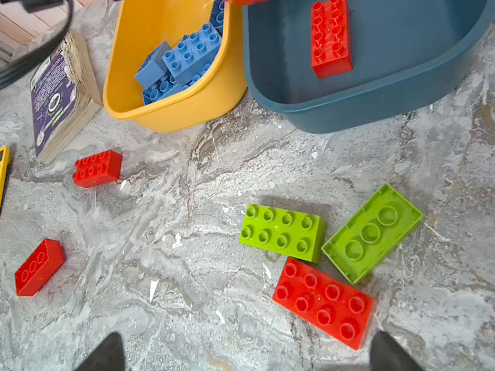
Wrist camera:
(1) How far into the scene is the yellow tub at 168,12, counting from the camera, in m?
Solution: 0.448
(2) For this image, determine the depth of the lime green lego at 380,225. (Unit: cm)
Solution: 21.8
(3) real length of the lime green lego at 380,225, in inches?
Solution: 2.5
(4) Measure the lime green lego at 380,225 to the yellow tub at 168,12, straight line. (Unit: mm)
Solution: 390
